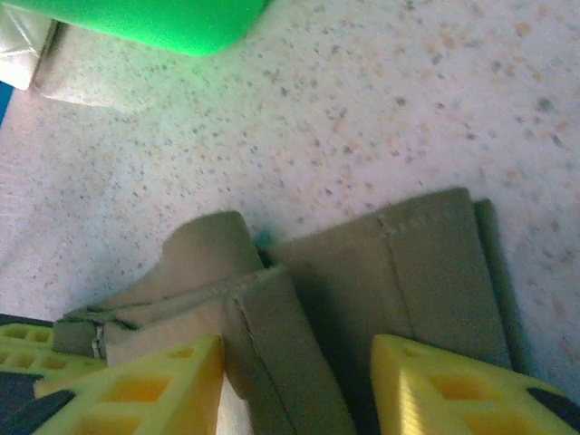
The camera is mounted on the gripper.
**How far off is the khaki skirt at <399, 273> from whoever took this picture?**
Roughly 9.2 centimetres

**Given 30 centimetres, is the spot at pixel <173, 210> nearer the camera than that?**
Yes

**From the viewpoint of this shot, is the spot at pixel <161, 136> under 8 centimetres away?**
No

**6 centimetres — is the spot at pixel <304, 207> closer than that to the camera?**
No

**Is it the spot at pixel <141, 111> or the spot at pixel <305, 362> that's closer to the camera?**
The spot at pixel <305, 362>

